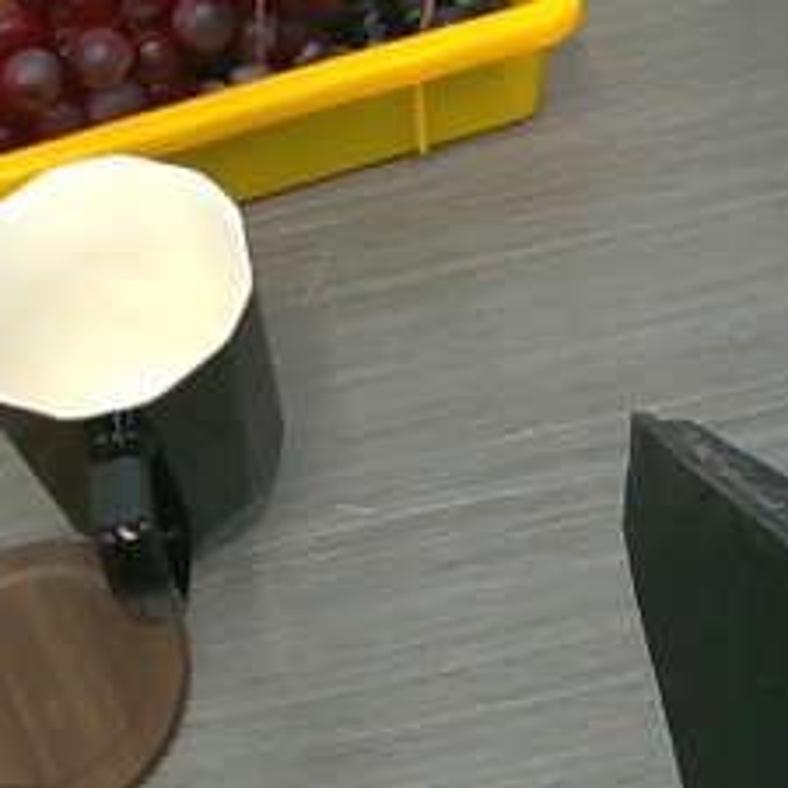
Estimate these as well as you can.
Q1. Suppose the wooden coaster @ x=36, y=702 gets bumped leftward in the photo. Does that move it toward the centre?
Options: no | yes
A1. no

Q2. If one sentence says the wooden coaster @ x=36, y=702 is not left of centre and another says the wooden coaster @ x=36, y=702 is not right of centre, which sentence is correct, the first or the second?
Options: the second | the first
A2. the second

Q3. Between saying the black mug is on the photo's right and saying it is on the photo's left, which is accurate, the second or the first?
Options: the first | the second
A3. the second

